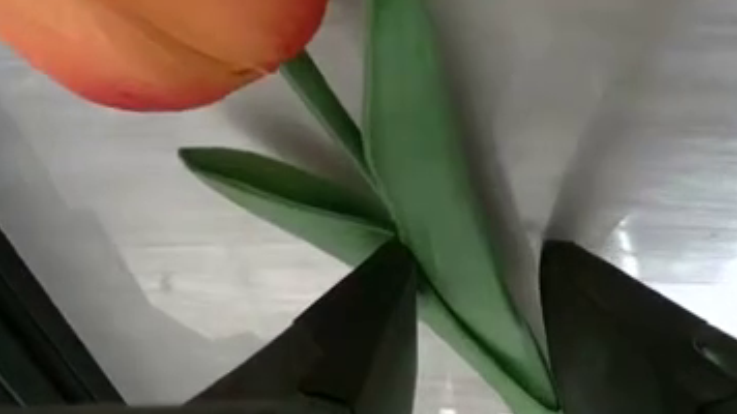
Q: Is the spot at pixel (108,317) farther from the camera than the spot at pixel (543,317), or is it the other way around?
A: spot at pixel (108,317)
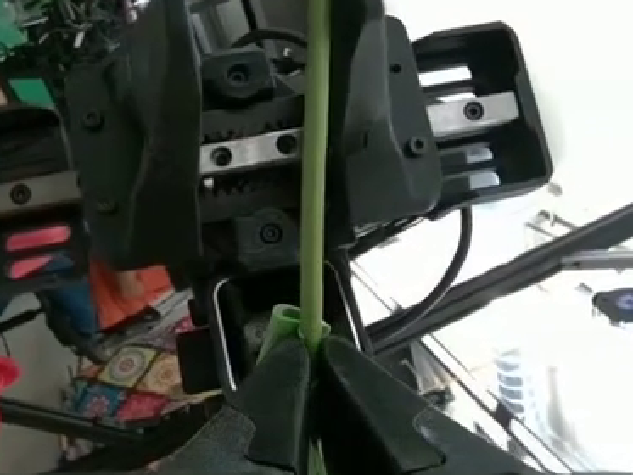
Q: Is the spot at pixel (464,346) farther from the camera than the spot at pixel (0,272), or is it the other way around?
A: spot at pixel (464,346)
